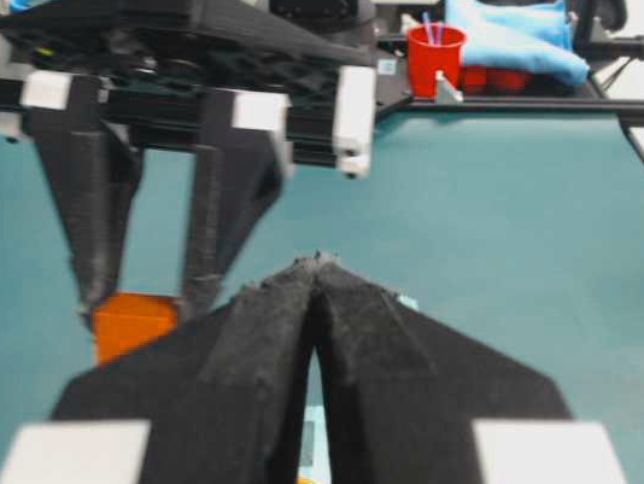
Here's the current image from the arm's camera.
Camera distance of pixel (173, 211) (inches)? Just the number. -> 23.8
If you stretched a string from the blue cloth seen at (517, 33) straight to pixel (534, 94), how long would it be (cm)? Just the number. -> 8.7
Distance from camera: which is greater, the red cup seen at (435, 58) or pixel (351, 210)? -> red cup seen at (435, 58)
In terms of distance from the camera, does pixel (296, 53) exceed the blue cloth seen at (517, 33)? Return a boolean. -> false
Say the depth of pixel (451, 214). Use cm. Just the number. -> 61.3
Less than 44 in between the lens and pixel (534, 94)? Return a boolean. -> true
